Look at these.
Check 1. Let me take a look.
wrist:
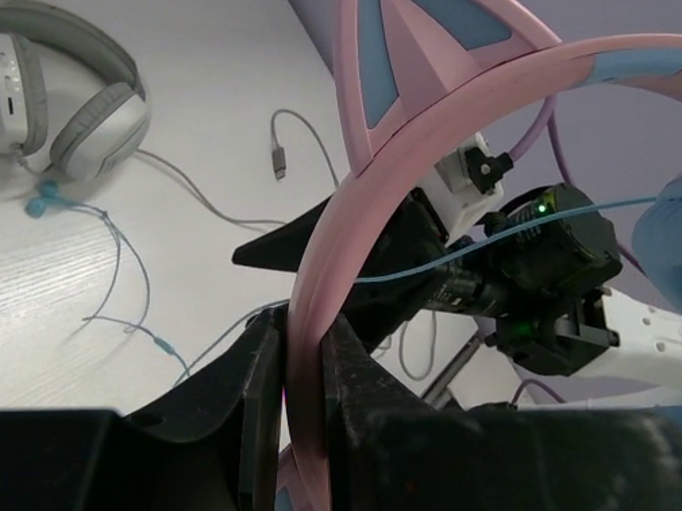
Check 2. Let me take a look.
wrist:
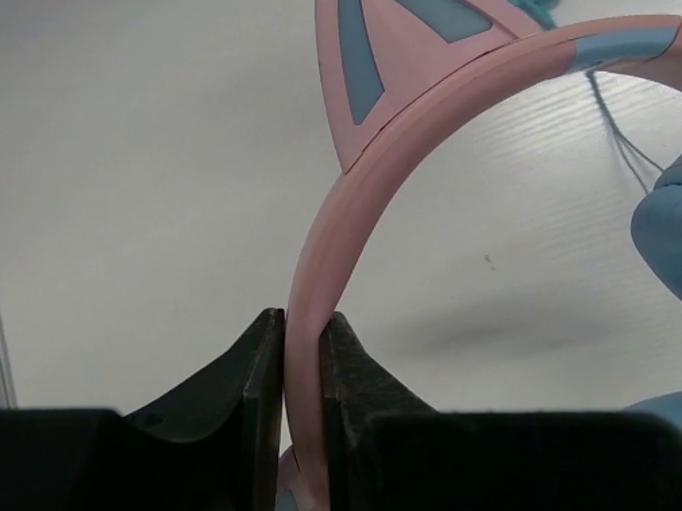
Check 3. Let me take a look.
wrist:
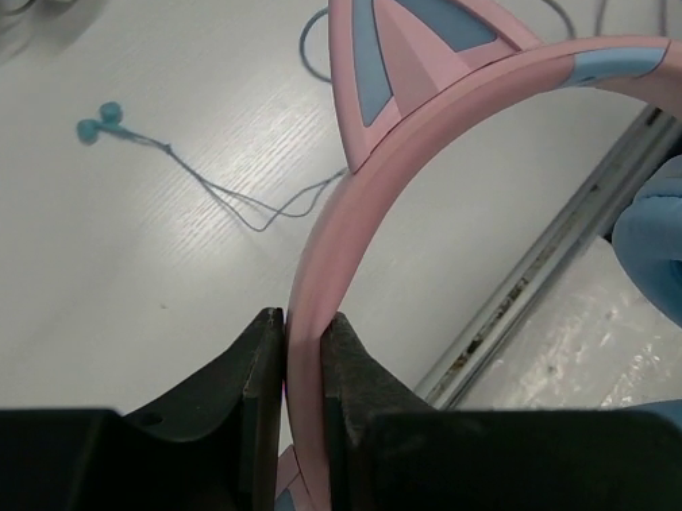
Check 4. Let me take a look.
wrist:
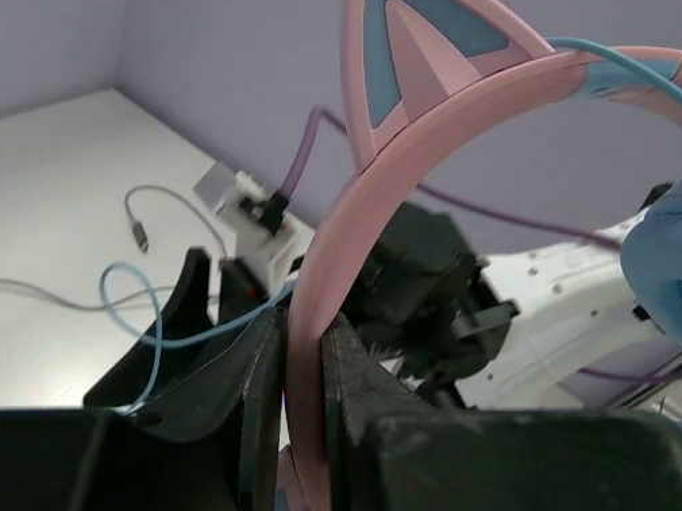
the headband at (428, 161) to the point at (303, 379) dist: 5.8 centimeters
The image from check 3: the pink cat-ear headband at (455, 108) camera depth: 12.0 centimeters
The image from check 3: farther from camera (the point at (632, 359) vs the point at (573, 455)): the point at (632, 359)
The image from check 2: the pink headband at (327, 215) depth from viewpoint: 11.9 centimeters
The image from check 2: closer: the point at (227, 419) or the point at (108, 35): the point at (227, 419)
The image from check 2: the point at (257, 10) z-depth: 39.9 centimeters
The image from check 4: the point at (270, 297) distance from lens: 30.7 centimeters
